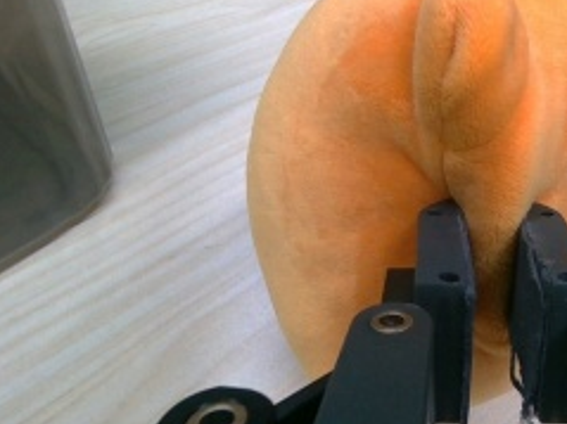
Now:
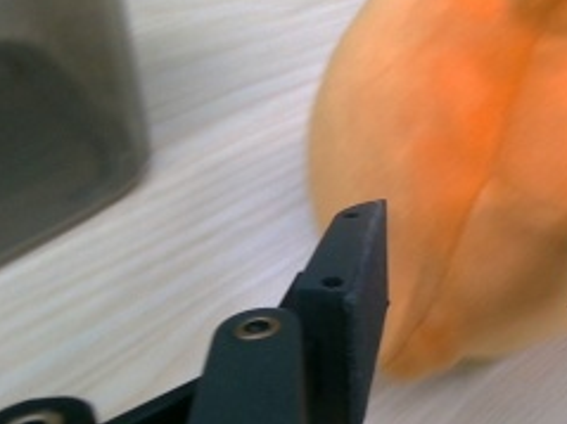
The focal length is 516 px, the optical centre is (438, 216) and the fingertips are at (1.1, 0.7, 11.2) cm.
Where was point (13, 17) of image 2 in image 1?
out of view
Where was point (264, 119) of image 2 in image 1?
[230, 130]
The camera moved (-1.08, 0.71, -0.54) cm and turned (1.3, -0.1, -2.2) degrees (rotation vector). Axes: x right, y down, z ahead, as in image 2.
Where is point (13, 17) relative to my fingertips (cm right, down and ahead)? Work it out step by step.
Match in image 1: out of view, so can't triangulate
Depth ≈ 17.8 cm
Right of the camera ≈ -14.9 cm
Down from the camera ≈ -7.0 cm
From the fingertips = (right, down, depth) - fingertips = (-14.9, -7.0, 17.8) - (1.1, 0.7, 11.2) = (-16.0, -7.7, 6.6) cm
Would closing now pinch that exact spot? no
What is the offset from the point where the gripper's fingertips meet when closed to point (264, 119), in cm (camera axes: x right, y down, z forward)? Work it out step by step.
Match in image 1: (230, 130)
Lens distortion: small
Without the rotation = (230, 130) rotated by (-1.3, 0.1, 2.2) degrees = (235, 134)
Shift in x = 235 - 264 = -29 px
Pixels from centre = 235 - 438 = -203 px
Depth = (focal length * move right - pixels from centre * move ahead) / shift = (516 * (-1.08) - (-203) * (-0.54)) / (-29) = (-557.28 - 109.62) / (-29) = -666.9 / (-29) = 23.0 cm
Right of the camera = (x - centre x) * depth / focal length = (264 - 438) * 23.0 / 516 = -7.8 cm
Down from the camera = (y - centre y) * depth / focal length = (119 - 216) * 23.0 / 516 = -4.3 cm
From the fingertips = (right, down, depth) - fingertips = (-7.8, -4.3, 23.0) - (1.1, 0.7, 11.2) = (-8.9, -5.0, 11.8) cm
Would closing now pinch that exact spot? no
